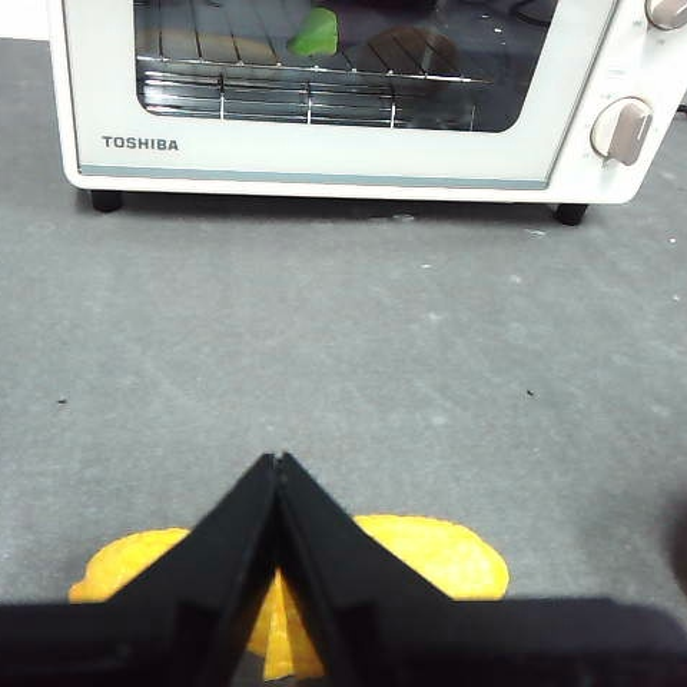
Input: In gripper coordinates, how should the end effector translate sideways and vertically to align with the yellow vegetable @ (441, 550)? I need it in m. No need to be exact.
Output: Right: 0.05 metres; down: 0.05 metres.
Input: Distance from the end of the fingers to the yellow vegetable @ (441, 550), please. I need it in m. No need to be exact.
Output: 0.09 metres.
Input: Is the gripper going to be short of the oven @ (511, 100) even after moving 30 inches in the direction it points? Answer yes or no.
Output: No.
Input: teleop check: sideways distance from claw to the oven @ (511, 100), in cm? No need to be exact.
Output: Right: 14 centimetres.
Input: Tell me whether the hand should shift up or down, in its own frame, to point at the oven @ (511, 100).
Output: Up.
